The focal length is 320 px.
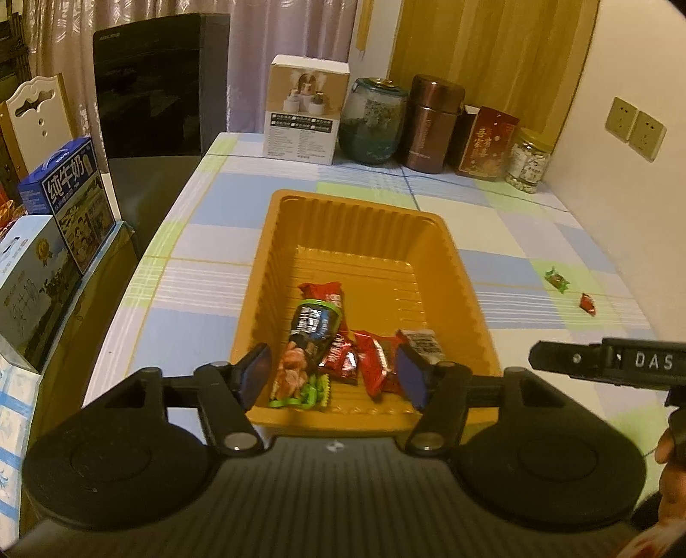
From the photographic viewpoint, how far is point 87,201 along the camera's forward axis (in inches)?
23.98

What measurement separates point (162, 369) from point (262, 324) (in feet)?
0.357

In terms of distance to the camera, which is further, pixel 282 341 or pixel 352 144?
pixel 352 144

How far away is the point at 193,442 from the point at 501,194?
72.1 cm

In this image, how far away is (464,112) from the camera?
1.931 feet

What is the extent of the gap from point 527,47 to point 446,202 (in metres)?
0.462

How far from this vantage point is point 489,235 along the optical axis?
497 millimetres

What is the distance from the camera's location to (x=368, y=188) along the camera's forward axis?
21.35 inches

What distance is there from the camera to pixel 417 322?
341 mm

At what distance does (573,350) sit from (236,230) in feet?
1.273

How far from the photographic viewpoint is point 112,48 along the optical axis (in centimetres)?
48.4

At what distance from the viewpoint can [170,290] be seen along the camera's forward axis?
316 mm

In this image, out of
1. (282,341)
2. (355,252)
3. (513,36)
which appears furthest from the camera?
(513,36)

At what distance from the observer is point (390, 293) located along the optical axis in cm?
36.7

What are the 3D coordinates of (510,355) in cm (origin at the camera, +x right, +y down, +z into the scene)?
(20.3, 9.8, 32.0)

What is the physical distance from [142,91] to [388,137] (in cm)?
60.1

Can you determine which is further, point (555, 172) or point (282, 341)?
point (555, 172)

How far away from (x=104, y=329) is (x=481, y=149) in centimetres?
104.8

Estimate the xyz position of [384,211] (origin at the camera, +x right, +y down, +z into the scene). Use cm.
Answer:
(6.0, -7.1, 37.8)

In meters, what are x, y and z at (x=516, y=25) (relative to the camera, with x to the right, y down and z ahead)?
(0.406, -0.546, 0.464)

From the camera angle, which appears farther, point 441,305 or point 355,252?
point 355,252

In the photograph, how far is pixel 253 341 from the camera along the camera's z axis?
0.225 meters

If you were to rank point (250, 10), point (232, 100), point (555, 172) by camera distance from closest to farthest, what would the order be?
point (555, 172), point (250, 10), point (232, 100)
